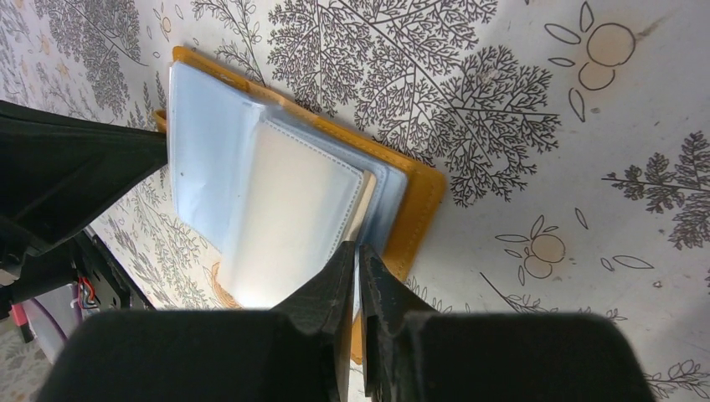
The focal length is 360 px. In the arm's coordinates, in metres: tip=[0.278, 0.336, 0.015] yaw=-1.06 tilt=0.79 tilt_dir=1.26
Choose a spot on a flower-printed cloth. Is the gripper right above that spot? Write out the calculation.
Flower-printed cloth: pixel (538, 95)
Going straight down, the gripper lands at: (369, 241)
Error right in the picture ≈ 0.058 m
Error up in the picture ≈ 0.061 m
Picture right, in the arm's axes = (cos(yaw), sin(yaw)) = (cos(-1.06), sin(-1.06)) = (0.489, -0.872)
Picture up, in the arm's axes = (-sin(yaw), cos(yaw)) = (0.872, 0.489)
Move = error right · picture right + error up · picture up = 0.058 · (0.489, -0.872) + 0.061 · (0.872, 0.489) = (0.082, -0.021) m
New position = tip + move = (0.278, 0.336) + (0.082, -0.021) = (0.360, 0.315) m
Length of the move = √(0.082² + (-0.021)²) = 0.085 m
Lined up (within 0.02 m)? 0.085 ≥ 0.02, so no
